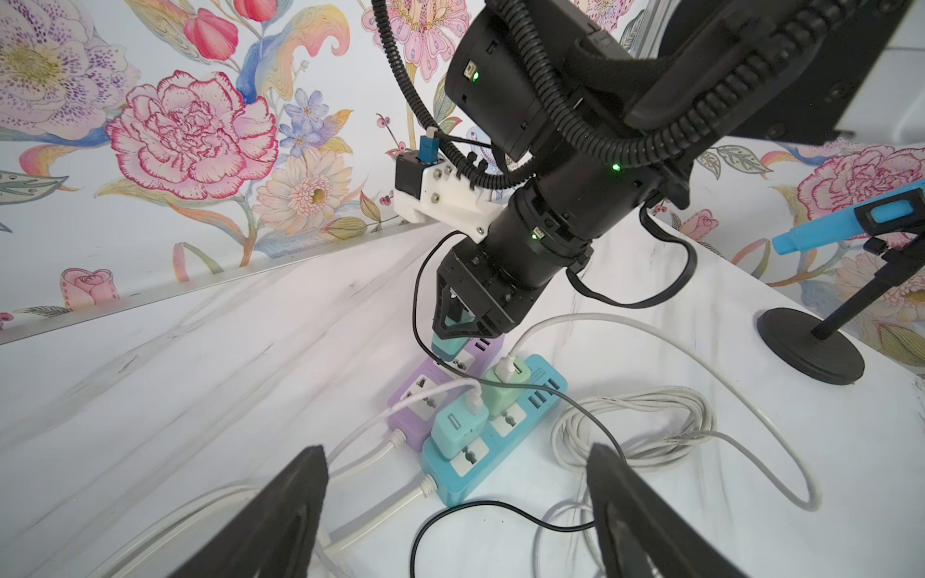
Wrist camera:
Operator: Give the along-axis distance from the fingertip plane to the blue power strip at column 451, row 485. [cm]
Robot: Roughly 9.7 centimeters.
